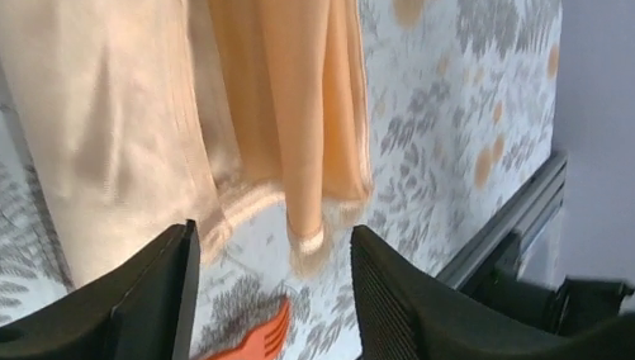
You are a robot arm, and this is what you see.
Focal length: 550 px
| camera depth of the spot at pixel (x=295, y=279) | 30.5 cm. |
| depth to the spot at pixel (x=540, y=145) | 66.4 cm. |
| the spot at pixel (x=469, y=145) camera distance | 48.3 cm. |
